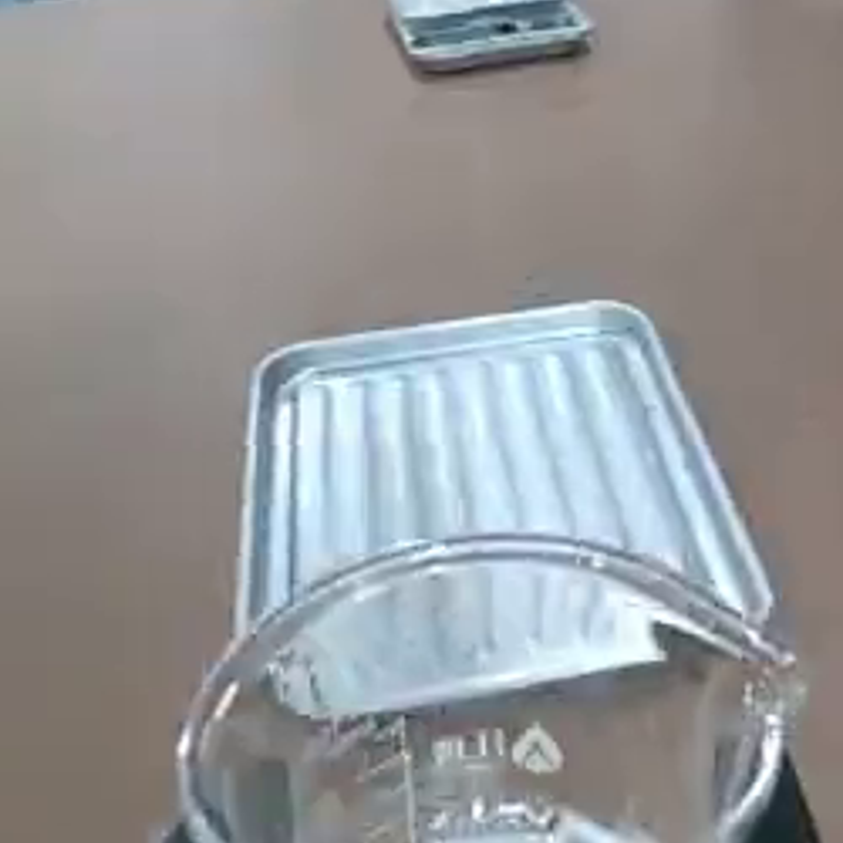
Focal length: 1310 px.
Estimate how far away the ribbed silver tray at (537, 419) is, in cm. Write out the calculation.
Physical size: about 20.6 cm
Edge pixels: (249, 465), (714, 459)
Size in the image = sqrt((714 - 249)^2 + (465 - 459)^2) = 465 px
Distance = focal length * physical size / size in the image = 1310 * 20.6 / 465 = 58.0 cm
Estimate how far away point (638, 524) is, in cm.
53.3
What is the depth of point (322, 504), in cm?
56.2
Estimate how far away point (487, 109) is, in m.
0.96
